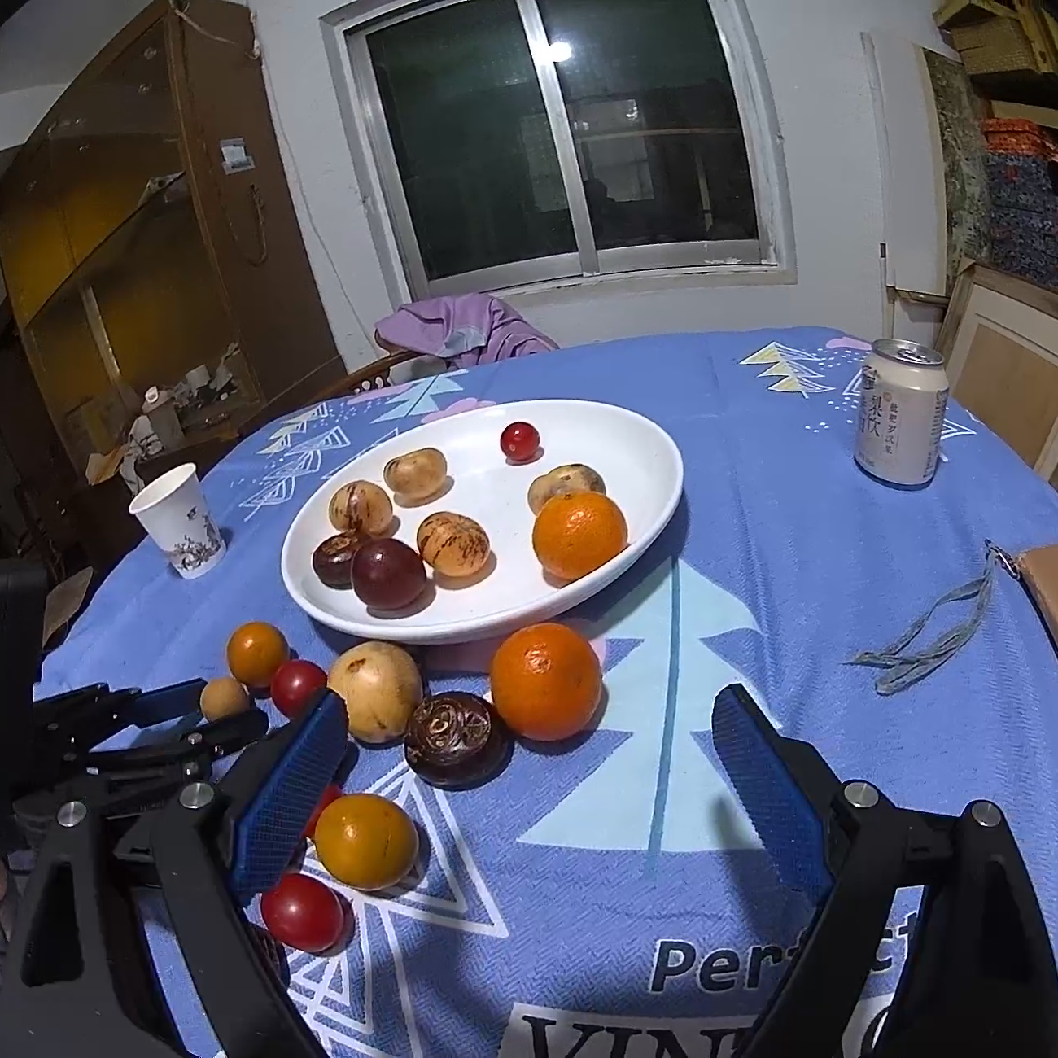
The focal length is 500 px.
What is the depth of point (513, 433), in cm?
36.5
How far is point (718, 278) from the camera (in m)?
1.156
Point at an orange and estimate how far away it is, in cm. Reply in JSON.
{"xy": [544, 670], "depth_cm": 17.9}
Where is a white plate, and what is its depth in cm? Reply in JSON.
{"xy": [640, 461], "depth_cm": 32.5}
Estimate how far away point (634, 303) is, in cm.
124.3
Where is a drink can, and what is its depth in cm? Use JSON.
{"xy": [906, 387], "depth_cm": 23.3}
